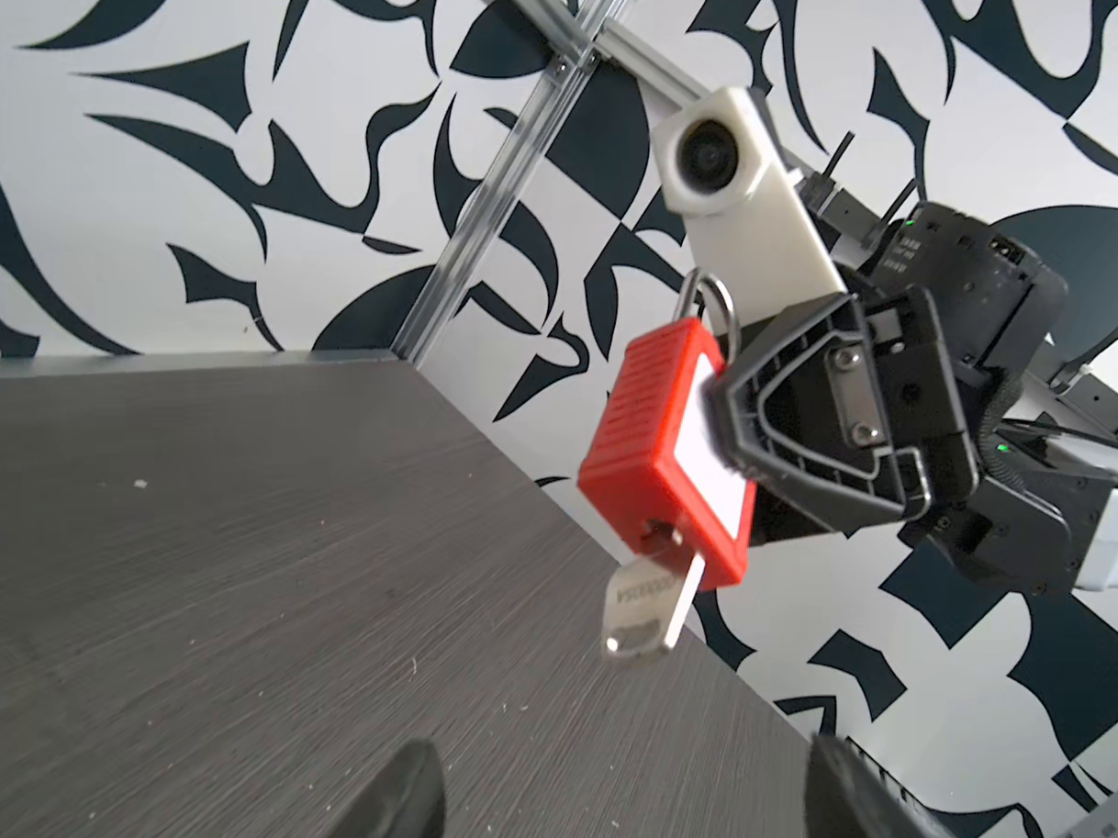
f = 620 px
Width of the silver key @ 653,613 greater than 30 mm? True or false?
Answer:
false
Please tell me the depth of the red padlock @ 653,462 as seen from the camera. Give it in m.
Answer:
0.110 m
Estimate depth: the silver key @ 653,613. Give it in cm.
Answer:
11.4 cm
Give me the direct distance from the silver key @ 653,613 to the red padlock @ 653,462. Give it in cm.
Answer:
2.7 cm
